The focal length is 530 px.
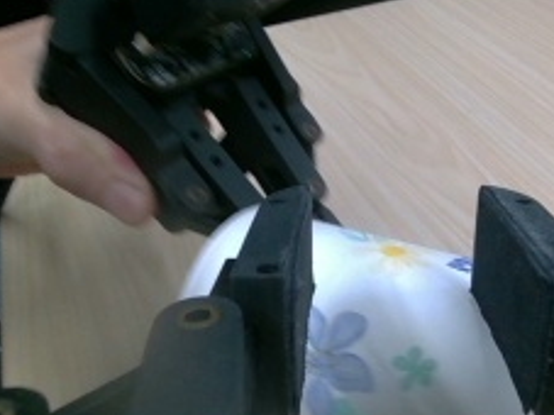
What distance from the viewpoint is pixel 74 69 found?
158mm

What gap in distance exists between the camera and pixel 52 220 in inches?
12.74

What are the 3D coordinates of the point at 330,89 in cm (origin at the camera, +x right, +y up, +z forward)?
(4.2, 9.1, 40.2)

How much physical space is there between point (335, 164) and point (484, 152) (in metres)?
0.10

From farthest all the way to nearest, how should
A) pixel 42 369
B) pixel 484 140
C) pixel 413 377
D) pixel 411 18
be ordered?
pixel 411 18
pixel 484 140
pixel 42 369
pixel 413 377

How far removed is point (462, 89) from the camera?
0.39m

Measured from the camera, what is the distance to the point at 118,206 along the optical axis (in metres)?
0.16

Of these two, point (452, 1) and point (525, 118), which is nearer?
point (525, 118)

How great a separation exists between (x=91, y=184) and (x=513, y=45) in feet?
1.28

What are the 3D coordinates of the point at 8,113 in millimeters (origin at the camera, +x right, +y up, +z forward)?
(-84, 30, 180)

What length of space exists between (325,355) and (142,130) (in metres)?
0.09

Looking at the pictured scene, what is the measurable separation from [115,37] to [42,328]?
162 mm

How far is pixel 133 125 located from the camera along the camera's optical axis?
0.16 metres

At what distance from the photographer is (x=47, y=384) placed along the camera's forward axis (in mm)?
245

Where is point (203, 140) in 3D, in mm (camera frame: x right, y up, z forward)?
(-22, 21, 172)

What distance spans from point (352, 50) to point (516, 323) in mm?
393

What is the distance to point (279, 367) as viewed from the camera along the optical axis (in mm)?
77

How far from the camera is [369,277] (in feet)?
0.40

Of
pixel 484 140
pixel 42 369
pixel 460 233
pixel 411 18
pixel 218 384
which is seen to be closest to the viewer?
pixel 218 384

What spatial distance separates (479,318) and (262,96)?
0.11m

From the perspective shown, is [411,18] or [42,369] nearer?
[42,369]

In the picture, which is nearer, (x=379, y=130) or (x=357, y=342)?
(x=357, y=342)

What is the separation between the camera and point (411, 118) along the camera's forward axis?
36.4 cm
